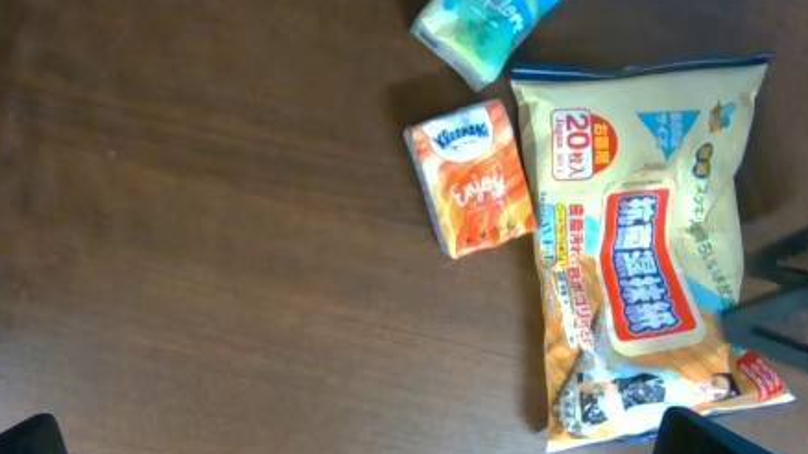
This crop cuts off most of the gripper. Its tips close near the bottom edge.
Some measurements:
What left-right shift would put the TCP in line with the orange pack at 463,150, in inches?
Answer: Maybe 2.0 inches right.
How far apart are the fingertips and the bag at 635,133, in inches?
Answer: About 11.0 inches from the bag at 635,133.
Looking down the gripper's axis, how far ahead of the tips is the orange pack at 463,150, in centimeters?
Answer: 22.7 centimeters along the approach axis.
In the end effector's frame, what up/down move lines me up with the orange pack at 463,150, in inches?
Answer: Move the gripper 1.0 inches down.
